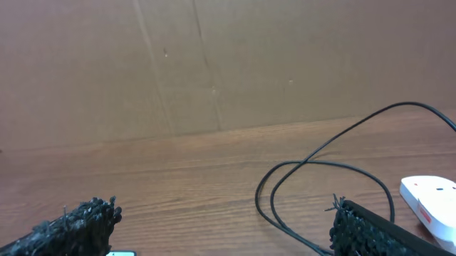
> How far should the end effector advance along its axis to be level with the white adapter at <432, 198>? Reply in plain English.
The fingertips would come level with the white adapter at <432, 198> after a forward move of 13.3 cm.
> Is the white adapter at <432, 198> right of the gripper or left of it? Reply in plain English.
To line up with the white adapter at <432, 198>, the gripper must shift right.
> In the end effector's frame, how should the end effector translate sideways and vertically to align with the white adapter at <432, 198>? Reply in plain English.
Aligning the claw with the white adapter at <432, 198> in the gripper frame takes 23.5 cm right and 11.1 cm down.
